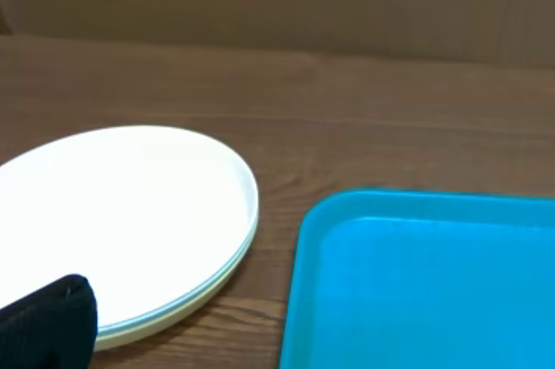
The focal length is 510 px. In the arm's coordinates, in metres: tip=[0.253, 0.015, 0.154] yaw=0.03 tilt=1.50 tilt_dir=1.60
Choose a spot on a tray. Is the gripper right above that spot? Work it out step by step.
Tray: at (447, 280)
Spot straight below the gripper: below the image
Offset right in the image ≈ 0.075 m
Offset up in the image ≈ 0.159 m
Image right, in the arm's axes = (cos(yaw), sin(yaw)) = (cos(0.03), sin(0.03)) = (1.000, 0.030)
Image up, in the arm's axes = (-sin(yaw), cos(yaw)) = (-0.030, 1.000)
Move = offset right * image right + offset up * image up = 0.075 * (1.000, 0.030) + 0.159 * (-0.030, 1.000) = (0.070, 0.161) m
New position = tip + move = (0.253, 0.015) + (0.070, 0.161) = (0.323, 0.176) m
Length of the move = sqrt(0.070^2 + 0.161^2) = 0.176 m
Lined up (within 0.02 m)? 0.176 >= 0.02, so no
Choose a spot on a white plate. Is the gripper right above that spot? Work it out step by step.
White plate: at (123, 206)
Spot straight below the gripper: below the image
Offset right in the image ≈ -0.143 m
Offset up in the image ≈ 0.211 m
Image right, in the arm's axes = (cos(yaw), sin(yaw)) = (cos(0.03), sin(0.03)) = (1.000, 0.030)
Image up, in the arm's axes = (-sin(yaw), cos(yaw)) = (-0.030, 1.000)
Move = offset right * image right + offset up * image up = -0.143 * (1.000, 0.030) + 0.211 * (-0.030, 1.000) = (-0.149, 0.207) m
New position = tip + move = (0.253, 0.015) + (-0.149, 0.207) = (0.104, 0.222) m
Length of the move = sqrt((-0.149)^2 + 0.207^2) = 0.255 m
Lined up (within 0.02 m)? 0.255 >= 0.02, so no
